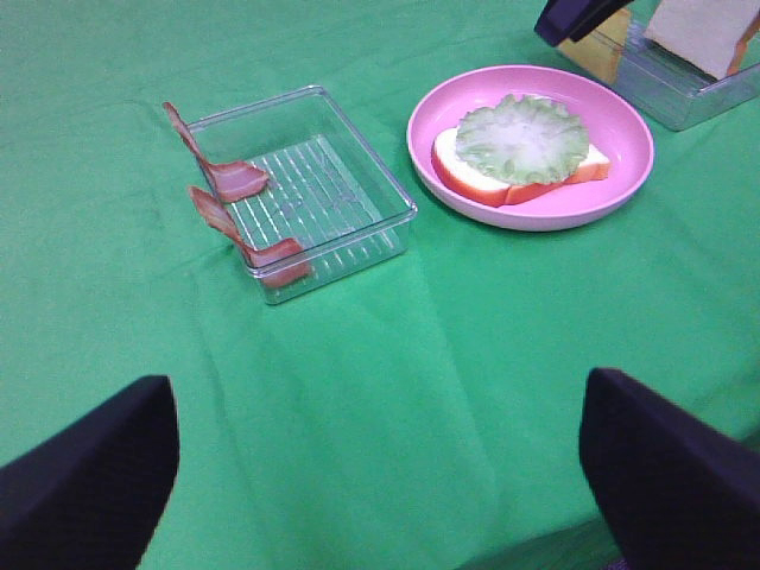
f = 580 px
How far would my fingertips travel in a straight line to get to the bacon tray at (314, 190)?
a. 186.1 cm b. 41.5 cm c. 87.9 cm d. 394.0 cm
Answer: b
